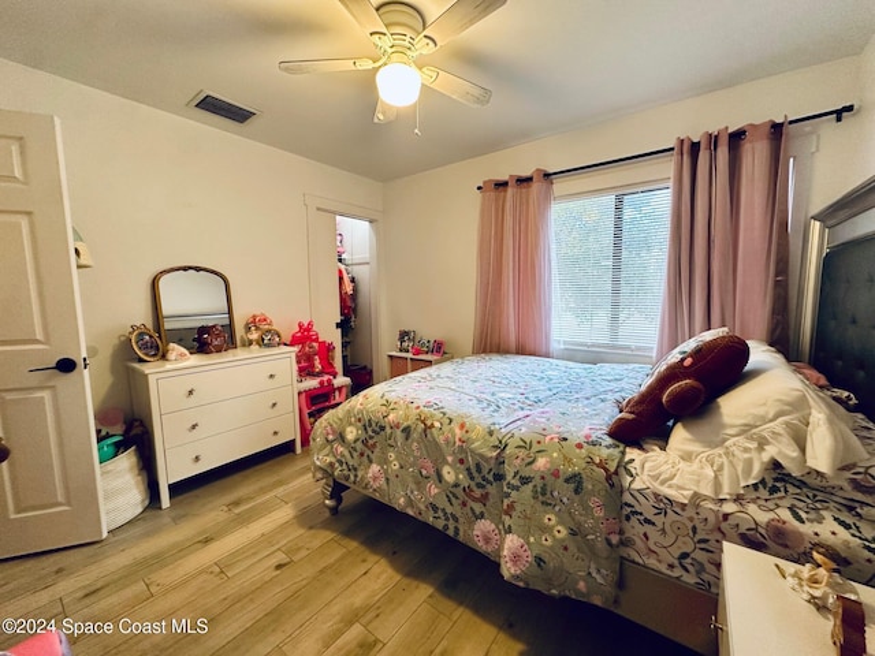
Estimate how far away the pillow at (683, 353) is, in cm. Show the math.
Edge pixels: (640, 384), (728, 328)
Real size ≈ 42.8 cm
Size in pixels = √((728 - 640)² + (384 - 328)²) = 104 px
Focal length ≈ 350 px
Depth = focal length × real size / size in pixels = 350 × 42.8 / 104 = 144.0 cm
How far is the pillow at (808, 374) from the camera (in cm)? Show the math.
Edge pixels: (795, 362), (827, 387)
Real size ≈ 18.0 cm
Size in pixels = √((827 - 795)² + (387 - 362)²) = 41 px
Depth = focal length × real size / size in pixels = 350 × 18.0 / 41 = 153.7 cm
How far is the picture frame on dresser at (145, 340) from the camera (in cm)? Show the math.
Edge pixels: (145, 324), (145, 362)
Real size ≈ 24.7 cm
Size in pixels = 362 - 324 = 38 px
Depth = focal length × real size / size in pixels = 350 × 24.7 / 38 = 227.5 cm
